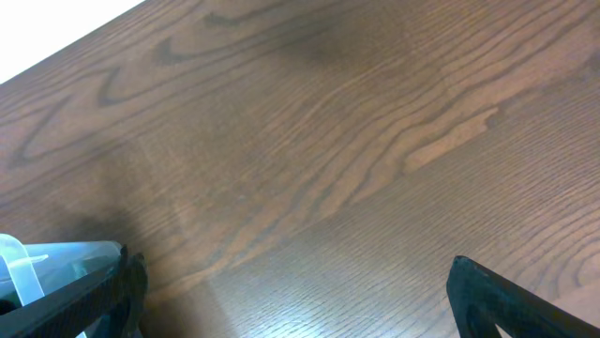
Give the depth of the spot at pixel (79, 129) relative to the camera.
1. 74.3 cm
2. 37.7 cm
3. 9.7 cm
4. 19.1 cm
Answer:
2.
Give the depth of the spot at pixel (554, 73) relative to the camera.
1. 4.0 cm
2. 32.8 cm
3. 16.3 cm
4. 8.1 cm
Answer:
2.
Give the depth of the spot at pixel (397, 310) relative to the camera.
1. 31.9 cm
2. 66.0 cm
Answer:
1.
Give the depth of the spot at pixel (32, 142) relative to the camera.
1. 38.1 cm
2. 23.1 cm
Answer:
1.
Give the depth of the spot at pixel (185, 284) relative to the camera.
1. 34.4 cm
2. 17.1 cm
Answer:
1.
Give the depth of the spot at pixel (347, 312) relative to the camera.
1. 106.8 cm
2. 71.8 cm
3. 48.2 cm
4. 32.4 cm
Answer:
4.
